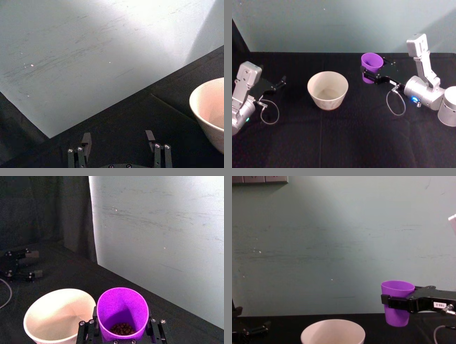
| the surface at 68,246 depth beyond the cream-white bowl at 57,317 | 60.6 centimetres |
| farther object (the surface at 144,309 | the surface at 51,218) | the surface at 51,218 |
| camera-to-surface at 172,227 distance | 62.1 centimetres |
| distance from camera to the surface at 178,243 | 62.7 centimetres |
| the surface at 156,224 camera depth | 66.9 centimetres |
